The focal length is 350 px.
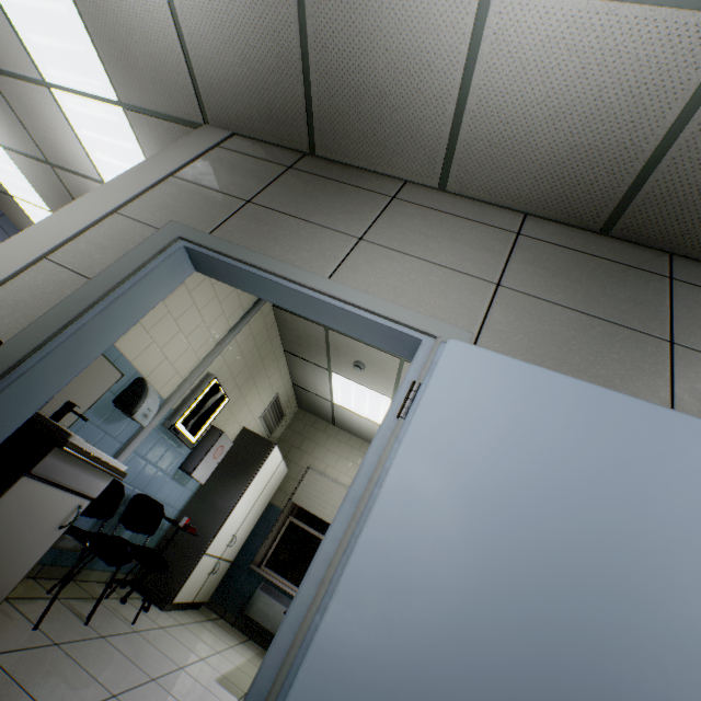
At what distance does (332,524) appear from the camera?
1186 millimetres

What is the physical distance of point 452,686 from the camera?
2.83 feet

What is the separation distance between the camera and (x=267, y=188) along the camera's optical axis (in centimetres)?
237

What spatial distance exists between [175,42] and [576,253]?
3019mm

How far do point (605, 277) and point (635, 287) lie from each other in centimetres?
15

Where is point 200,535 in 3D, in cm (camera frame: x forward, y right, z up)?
(421, -180, -222)

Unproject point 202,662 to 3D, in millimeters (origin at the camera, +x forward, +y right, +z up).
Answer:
(3182, -1347, -2829)

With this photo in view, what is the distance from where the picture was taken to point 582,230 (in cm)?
213

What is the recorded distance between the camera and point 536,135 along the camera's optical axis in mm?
1880

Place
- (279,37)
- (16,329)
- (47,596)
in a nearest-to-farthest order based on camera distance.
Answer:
(16,329) < (279,37) < (47,596)

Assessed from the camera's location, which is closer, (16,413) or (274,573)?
(16,413)

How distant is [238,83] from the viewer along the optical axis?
246 cm

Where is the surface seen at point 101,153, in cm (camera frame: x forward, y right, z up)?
(381, -271, 214)

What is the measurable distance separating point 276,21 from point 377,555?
9.16ft

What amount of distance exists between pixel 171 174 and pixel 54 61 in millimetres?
2072

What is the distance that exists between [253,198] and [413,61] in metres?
1.20

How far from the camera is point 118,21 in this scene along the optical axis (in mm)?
2543

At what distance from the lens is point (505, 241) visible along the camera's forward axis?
2.06 metres

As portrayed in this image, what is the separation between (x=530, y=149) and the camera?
6.36 ft

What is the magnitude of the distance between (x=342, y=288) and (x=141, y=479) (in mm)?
3118

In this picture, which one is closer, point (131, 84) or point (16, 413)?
point (16, 413)

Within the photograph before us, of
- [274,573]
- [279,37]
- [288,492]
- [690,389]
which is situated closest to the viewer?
[690,389]
